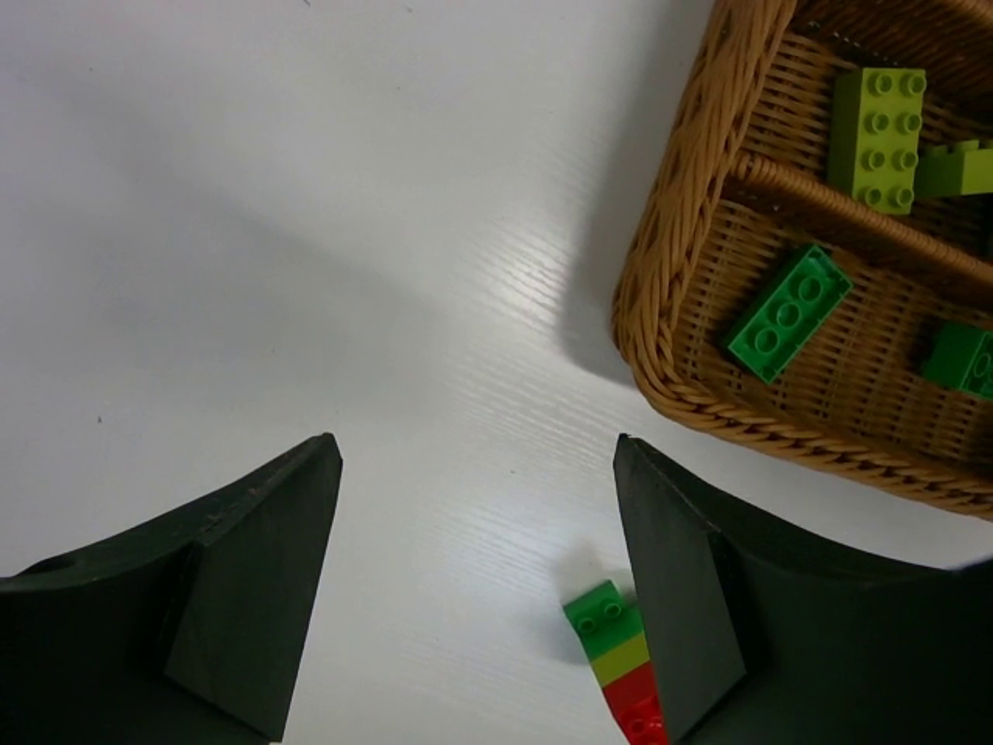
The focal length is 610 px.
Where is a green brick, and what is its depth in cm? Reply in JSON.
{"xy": [781, 322], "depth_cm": 29.5}
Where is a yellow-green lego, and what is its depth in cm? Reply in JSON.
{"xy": [959, 169], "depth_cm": 27.2}
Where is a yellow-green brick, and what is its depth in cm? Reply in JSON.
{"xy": [629, 655], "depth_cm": 30.6}
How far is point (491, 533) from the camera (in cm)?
31.9
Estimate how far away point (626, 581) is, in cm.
34.0
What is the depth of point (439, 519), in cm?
31.3
